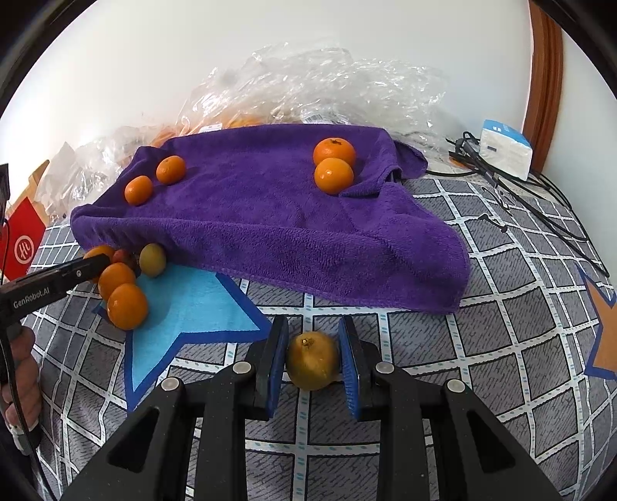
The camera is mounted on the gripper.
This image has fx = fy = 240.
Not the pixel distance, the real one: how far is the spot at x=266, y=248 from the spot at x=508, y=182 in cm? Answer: 32.7
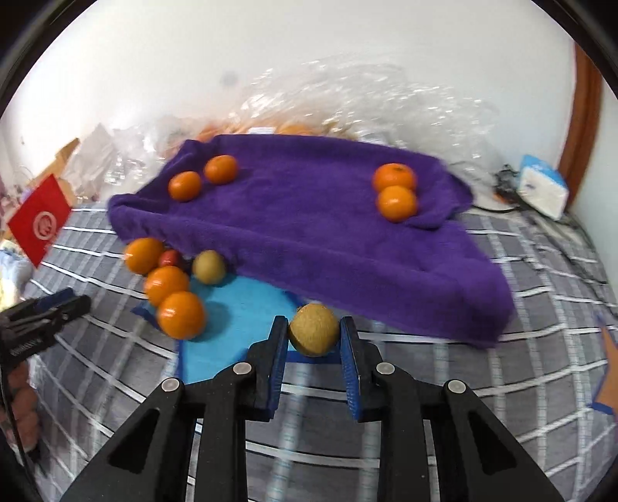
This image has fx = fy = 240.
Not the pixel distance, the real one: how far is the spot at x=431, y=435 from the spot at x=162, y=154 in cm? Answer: 46.2
